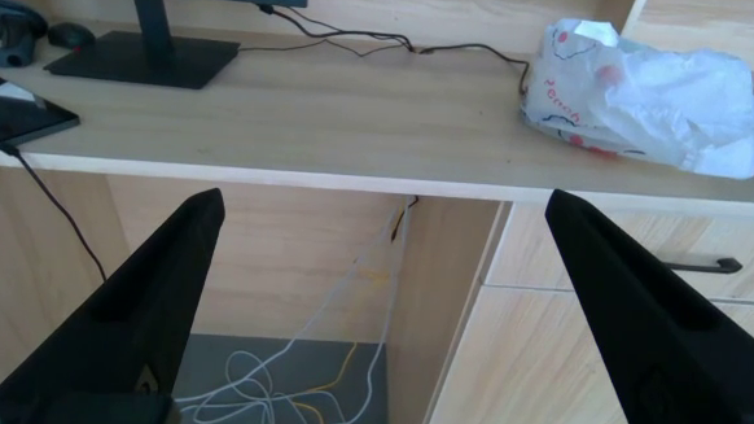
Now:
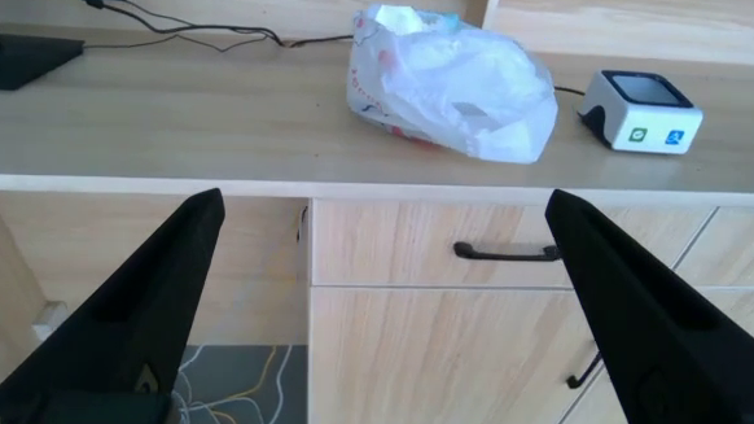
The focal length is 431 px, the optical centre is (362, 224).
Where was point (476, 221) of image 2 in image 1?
[660, 230]
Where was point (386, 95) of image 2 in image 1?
[605, 108]
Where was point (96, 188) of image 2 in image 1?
[322, 185]
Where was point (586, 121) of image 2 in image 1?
hidden
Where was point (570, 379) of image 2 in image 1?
hidden
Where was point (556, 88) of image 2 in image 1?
hidden
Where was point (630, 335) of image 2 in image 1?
on the gripper
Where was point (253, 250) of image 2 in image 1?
[344, 248]
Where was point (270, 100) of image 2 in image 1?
[433, 106]
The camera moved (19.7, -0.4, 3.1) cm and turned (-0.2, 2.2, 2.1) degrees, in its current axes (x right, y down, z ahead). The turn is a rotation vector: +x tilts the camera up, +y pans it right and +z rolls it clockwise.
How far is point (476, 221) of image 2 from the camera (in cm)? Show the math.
Same point in image 1: (660, 230)
Lens distortion: small
Corrected for the turn = (660, 230) rotated by (0.2, -2.2, -2.1) degrees = (636, 218)
Parallax in x = 636 − 476 = 160 px
Pixels from centre = 636 − 362 = 274 px
Depth = (focal length × move right − pixels from centre × move ahead) / parallax = (431 × 19.7 − 274 × 3.1) / 160 = (8490.7 − 849.4) / 160 = 7641.3 / 160 = 47.8 cm
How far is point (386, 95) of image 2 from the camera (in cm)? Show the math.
Same point in image 1: (605, 108)
Lens distortion: small
Corrected for the turn = (605, 108) rotated by (0.2, -2.2, -2.1) degrees = (580, 100)
Parallax in x = 580 − 386 = 194 px
Pixels from centre = 580 − 362 = 218 px
Depth = (focal length × move right − pixels from centre × move ahead) / parallax = (431 × 19.7 − 218 × 3.1) / 194 = (8490.7 − 675.8) / 194 = 7814.9 / 194 = 40.3 cm
